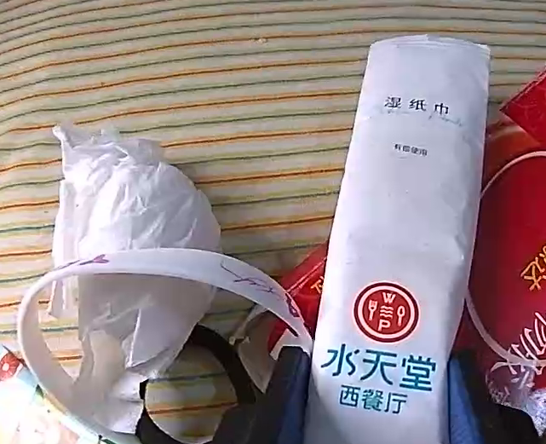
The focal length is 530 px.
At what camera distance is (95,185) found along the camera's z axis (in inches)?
5.25

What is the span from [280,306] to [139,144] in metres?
0.06

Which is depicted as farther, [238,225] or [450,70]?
[238,225]

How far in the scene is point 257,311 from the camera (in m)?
0.14

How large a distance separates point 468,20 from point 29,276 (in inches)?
8.17

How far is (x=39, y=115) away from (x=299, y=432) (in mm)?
162

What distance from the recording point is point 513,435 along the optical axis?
0.08 meters

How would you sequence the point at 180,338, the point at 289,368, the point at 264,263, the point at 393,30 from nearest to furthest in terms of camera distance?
the point at 289,368, the point at 180,338, the point at 264,263, the point at 393,30

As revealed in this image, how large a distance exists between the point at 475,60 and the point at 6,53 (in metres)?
0.21

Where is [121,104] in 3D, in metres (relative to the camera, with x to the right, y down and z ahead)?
(-0.060, -0.045, 0.196)

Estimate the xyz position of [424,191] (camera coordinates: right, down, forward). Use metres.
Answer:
(0.038, -0.008, 0.129)

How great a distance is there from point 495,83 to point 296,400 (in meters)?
0.15

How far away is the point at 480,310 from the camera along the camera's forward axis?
12.8 centimetres

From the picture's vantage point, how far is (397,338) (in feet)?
0.38

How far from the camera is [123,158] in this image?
14.1cm

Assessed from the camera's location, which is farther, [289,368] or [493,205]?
[493,205]

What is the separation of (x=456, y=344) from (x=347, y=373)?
3.2cm

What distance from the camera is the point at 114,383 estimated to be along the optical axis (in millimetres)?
131

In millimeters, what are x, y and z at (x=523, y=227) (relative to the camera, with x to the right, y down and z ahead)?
(72, 2, 139)

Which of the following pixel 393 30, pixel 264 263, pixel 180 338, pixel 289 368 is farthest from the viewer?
pixel 393 30

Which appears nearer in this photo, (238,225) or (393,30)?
(238,225)

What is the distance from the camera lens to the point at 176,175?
141 mm

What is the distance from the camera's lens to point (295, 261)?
0.527 feet
